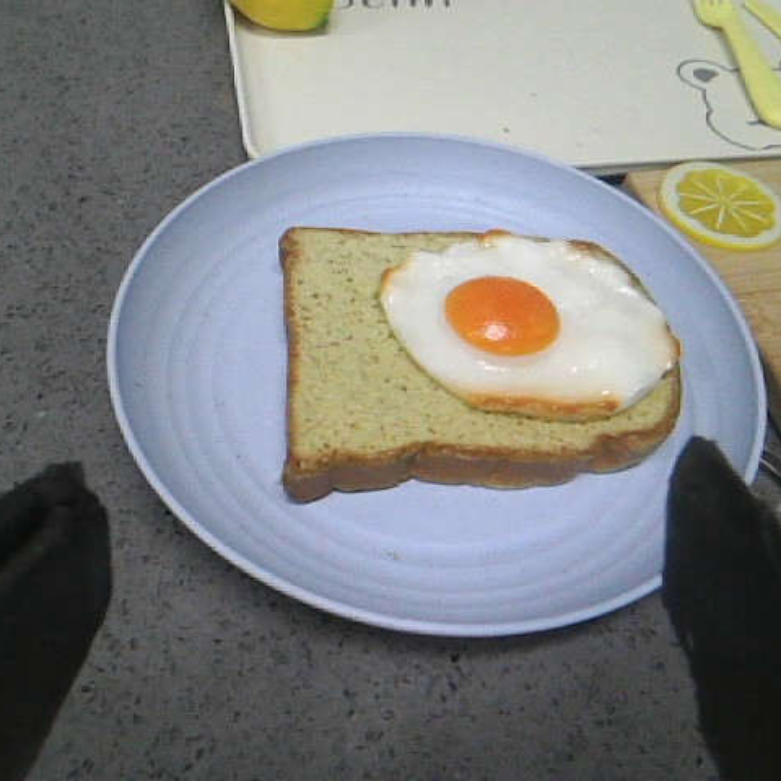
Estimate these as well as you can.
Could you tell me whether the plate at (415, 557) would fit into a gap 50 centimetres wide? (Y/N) Y
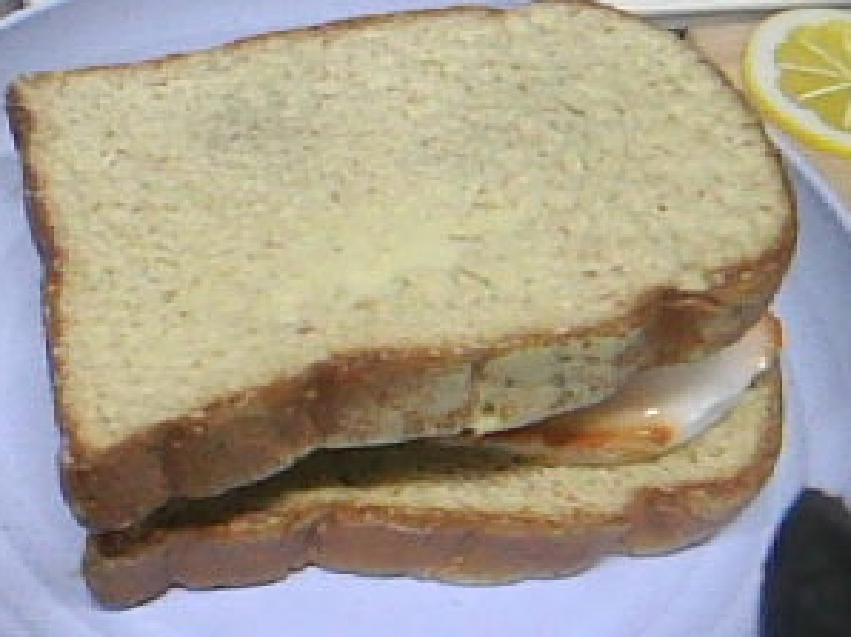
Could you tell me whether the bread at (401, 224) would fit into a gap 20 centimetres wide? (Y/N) Y
